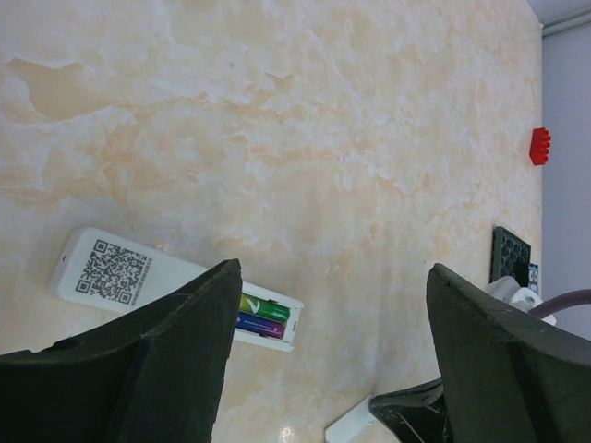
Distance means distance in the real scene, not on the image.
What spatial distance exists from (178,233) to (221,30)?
137 millimetres

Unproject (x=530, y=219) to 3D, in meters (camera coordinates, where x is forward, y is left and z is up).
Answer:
(0.669, -0.416, 0.004)

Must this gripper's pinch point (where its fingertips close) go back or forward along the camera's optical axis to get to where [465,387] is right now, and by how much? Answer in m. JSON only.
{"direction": "back", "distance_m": 0.048}

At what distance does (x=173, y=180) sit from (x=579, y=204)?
2.579 ft

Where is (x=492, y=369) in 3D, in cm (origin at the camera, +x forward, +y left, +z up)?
(8.3, -4.3, -3.2)

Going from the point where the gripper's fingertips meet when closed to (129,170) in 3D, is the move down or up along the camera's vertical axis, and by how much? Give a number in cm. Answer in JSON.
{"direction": "up", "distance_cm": 4.8}

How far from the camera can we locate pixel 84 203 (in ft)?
0.698

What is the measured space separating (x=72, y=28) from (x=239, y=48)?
10.3 centimetres

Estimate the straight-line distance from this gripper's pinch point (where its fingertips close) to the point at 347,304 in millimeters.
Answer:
203

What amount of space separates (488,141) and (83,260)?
0.540m

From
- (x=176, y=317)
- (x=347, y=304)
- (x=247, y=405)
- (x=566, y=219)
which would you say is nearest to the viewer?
(x=176, y=317)

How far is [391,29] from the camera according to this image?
40.2 centimetres

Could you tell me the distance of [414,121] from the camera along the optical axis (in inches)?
16.73

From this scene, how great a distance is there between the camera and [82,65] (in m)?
0.214

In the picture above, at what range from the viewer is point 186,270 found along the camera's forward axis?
8.86 inches

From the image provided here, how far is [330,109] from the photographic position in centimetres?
33.6

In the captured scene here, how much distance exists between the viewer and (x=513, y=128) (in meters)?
0.633

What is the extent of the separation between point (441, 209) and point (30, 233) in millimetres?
396

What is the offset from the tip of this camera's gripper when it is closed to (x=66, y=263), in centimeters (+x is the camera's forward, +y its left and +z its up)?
(4.2, 11.8, 0.0)

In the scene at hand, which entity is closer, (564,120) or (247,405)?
(247,405)

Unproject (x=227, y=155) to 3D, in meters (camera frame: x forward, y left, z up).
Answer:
(0.269, 0.044, 0.044)

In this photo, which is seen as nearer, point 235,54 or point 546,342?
point 546,342

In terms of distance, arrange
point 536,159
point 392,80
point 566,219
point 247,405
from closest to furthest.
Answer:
point 247,405 < point 392,80 < point 536,159 < point 566,219

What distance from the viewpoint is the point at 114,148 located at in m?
0.223

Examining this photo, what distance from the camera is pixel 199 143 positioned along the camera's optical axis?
0.256 metres

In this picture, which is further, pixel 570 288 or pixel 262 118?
pixel 570 288

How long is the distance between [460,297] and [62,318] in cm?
18.9
